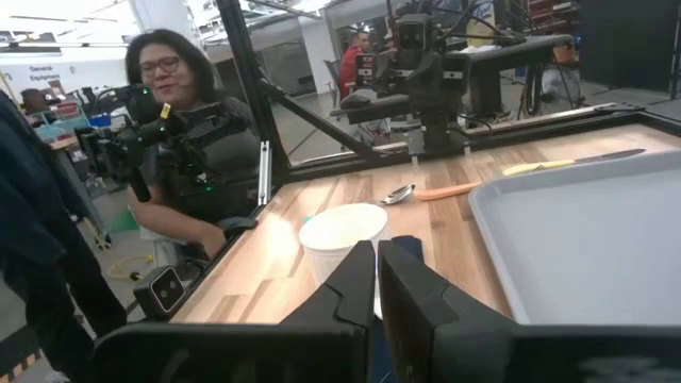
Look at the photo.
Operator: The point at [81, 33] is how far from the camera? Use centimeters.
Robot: 391.0
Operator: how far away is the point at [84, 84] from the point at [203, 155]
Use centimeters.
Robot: 421.8
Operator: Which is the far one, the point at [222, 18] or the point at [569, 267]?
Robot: point at [222, 18]
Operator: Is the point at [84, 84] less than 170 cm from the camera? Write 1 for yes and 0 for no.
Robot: 0
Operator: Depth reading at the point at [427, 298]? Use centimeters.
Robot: 6.7
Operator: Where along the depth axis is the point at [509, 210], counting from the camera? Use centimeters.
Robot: 46.3
